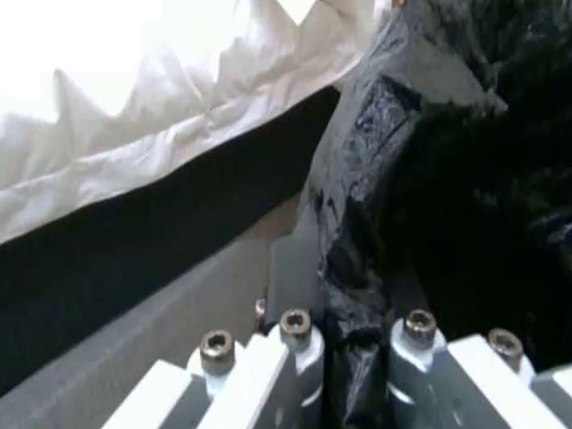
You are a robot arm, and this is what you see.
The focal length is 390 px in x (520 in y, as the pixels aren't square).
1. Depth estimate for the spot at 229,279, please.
62.0 centimeters
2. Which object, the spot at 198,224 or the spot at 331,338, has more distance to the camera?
The spot at 198,224
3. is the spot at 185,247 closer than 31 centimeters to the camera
No
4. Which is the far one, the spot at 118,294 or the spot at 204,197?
The spot at 204,197
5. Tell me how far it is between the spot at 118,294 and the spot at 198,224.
12.5 centimeters
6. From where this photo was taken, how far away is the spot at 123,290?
46.9 centimeters
